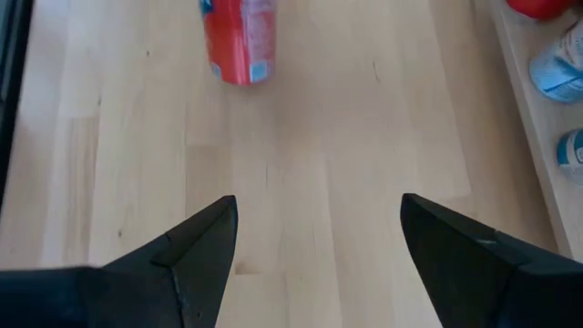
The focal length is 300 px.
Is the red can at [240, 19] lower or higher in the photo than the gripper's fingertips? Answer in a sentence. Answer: In the photo, the red can at [240, 19] appears higher than the gripper's fingertips.
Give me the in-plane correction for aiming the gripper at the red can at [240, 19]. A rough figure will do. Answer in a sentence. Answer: It needs 51mm left and 81mm up.
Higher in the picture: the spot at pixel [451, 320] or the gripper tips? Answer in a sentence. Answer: The gripper tips are higher in the picture.
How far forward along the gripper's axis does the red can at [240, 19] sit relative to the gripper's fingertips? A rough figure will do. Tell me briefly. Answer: 165mm in the pointing direction.
